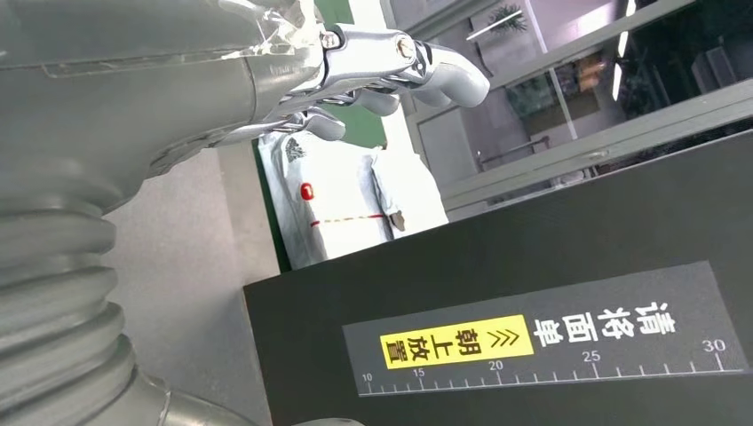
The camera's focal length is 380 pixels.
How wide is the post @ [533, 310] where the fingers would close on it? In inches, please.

Probably around 1.8 in.

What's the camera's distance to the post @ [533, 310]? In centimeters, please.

The depth is 19.0 cm.

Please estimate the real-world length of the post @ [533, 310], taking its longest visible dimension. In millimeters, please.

Around 193 mm long.

